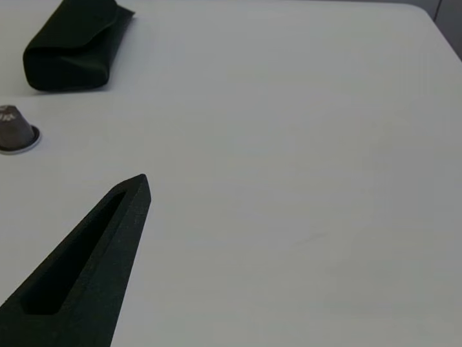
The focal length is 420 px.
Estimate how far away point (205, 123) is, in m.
0.36
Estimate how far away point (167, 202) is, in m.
0.29
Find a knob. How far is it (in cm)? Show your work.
Pixel: (11, 129)
Edge pixels: (11, 105), (19, 151)
Apparent size = √((19 − 11)² + (151 − 105)²) = 47 px
Actual size ≈ 3.5 cm
Depth = focal length × actual size ÷ apparent size = 420 × 3.5 ÷ 47 = 31.3 cm
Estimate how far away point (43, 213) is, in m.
0.28
